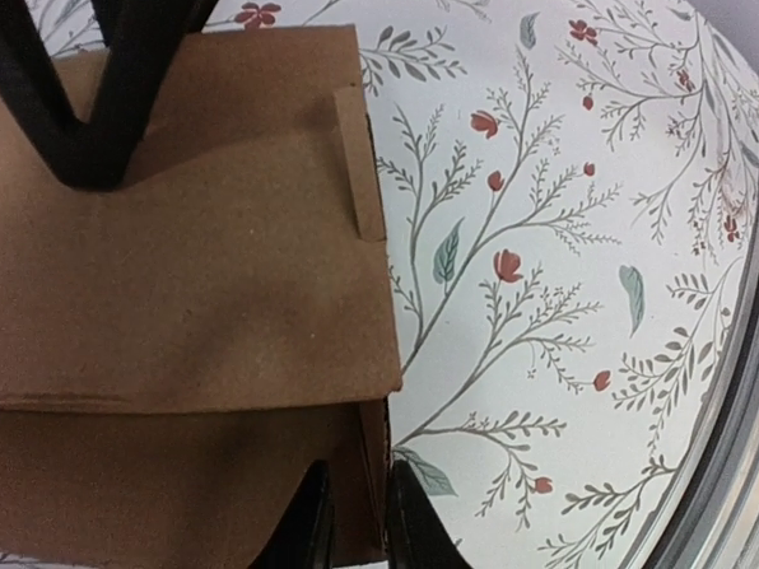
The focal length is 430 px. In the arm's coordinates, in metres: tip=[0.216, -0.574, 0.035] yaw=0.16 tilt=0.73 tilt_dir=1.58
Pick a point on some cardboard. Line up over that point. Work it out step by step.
Cardboard: at (175, 339)
Spot straight below the gripper: (350, 464)
Gap right in the image ≈ -0.039 m
Gap up in the image ≈ 0.031 m
Image right, in the arm's axes = (cos(yaw), sin(yaw)) = (cos(0.16), sin(0.16)) = (0.987, 0.159)
Image up, in the arm's axes = (-sin(yaw), cos(yaw)) = (-0.159, 0.987)
Move = gap right × image right + gap up × image up = -0.039 × (0.987, 0.159) + 0.031 × (-0.159, 0.987) = (-0.043, 0.024) m
Goal = tip + move = (0.216, -0.574) + (-0.043, 0.024) = (0.173, -0.550) m
Distance to move = √((-0.043)² + 0.024²) = 0.049 m
Already lined up (within 0.02 m)? 0.049 ≥ 0.02, so no
